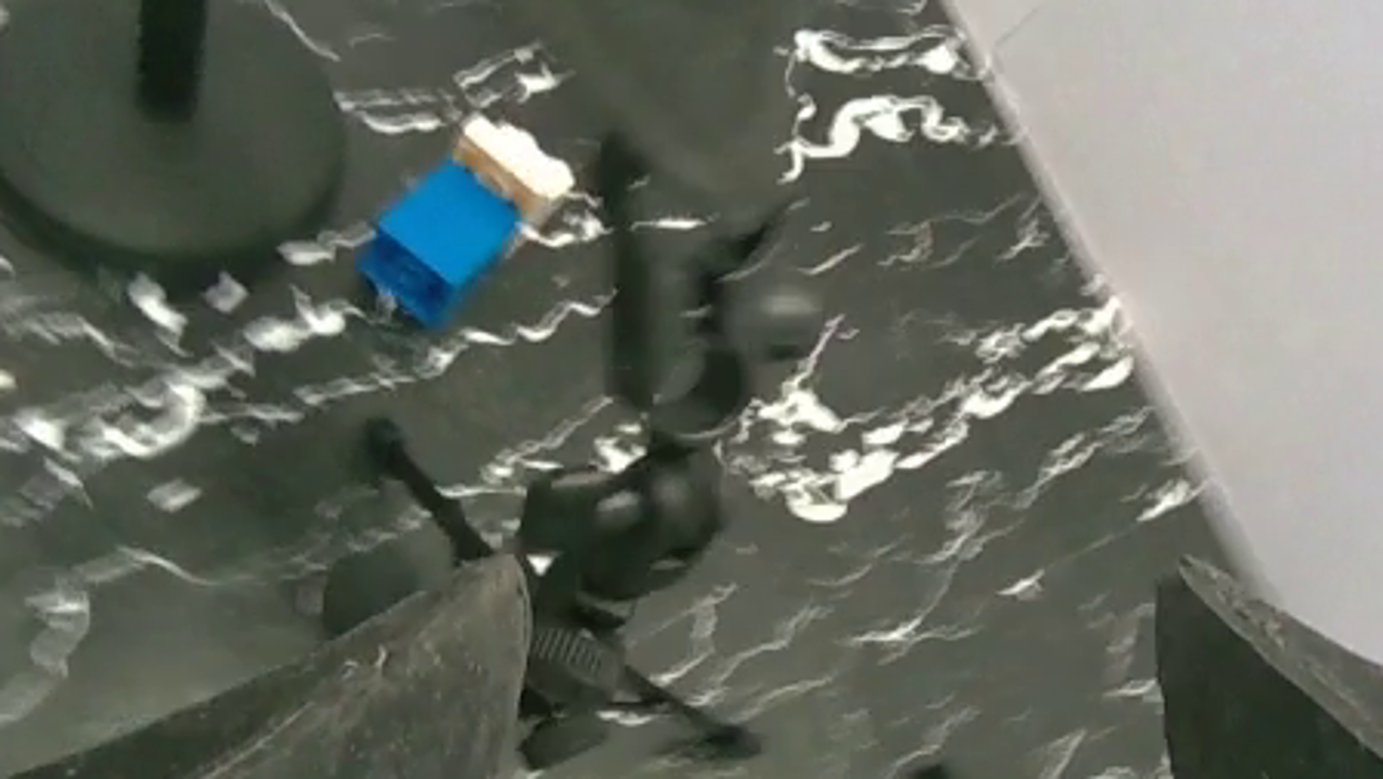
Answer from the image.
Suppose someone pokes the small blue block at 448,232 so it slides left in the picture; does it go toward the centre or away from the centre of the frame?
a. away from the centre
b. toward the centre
a
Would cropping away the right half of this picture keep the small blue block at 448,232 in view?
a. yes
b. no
a
